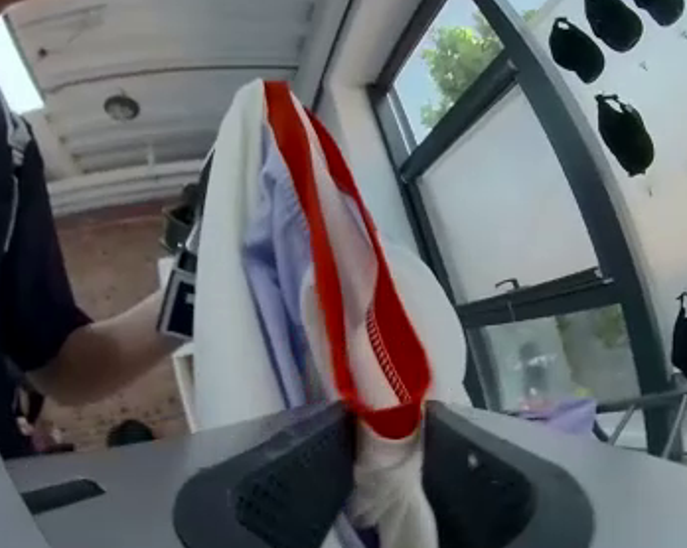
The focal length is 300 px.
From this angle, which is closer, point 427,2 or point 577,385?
point 577,385

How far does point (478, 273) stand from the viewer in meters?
1.25

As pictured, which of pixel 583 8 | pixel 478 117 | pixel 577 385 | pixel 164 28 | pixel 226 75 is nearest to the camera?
pixel 583 8

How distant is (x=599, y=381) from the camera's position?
2.600 ft

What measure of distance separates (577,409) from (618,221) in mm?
523

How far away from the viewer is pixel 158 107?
179.7cm

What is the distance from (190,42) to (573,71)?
1922mm

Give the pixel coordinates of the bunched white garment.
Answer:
(229,271)

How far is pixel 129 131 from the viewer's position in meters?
1.91

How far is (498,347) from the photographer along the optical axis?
126.3 centimetres

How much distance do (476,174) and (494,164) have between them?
0.340 feet

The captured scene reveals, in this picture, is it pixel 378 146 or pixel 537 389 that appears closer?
pixel 537 389

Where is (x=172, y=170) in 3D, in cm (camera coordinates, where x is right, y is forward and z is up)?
(-124.9, 198.7, 72.8)

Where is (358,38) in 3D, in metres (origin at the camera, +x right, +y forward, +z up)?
(0.044, 1.347, 1.265)

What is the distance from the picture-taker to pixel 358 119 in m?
1.65

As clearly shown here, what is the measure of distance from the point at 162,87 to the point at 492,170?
6.741 ft

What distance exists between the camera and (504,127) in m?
0.95

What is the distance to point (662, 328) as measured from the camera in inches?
21.79
